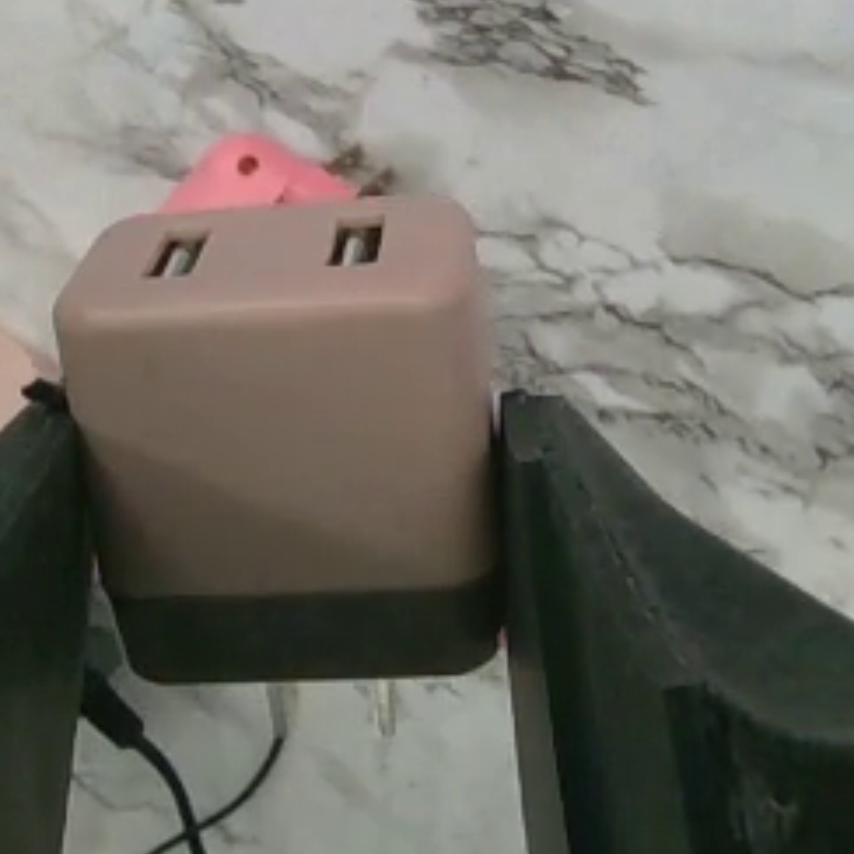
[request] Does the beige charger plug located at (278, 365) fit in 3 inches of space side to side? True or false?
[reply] true
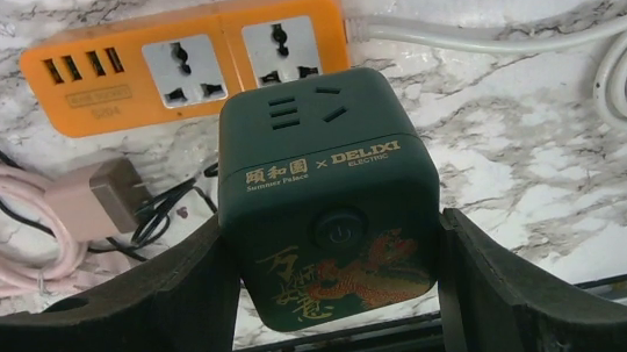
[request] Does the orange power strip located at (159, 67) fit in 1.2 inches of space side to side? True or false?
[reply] false
